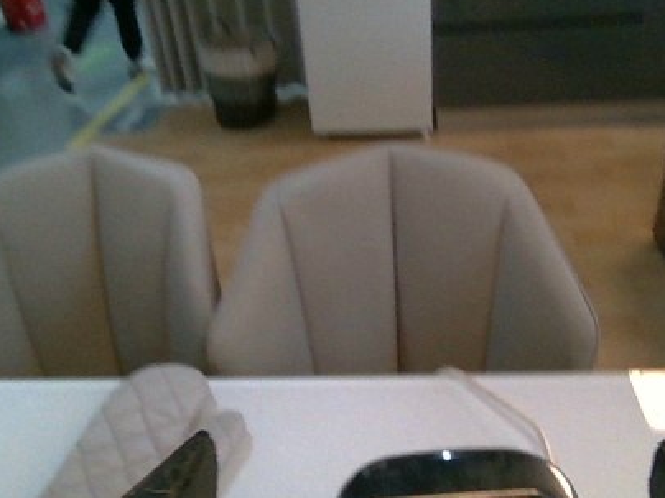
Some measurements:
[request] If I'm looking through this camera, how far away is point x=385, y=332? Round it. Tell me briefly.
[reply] 91 centimetres, roughly.
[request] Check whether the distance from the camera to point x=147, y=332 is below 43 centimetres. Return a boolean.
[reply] false
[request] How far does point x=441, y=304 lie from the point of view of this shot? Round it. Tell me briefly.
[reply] About 89 centimetres.
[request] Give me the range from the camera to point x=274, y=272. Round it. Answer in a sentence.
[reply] That's 85 centimetres.
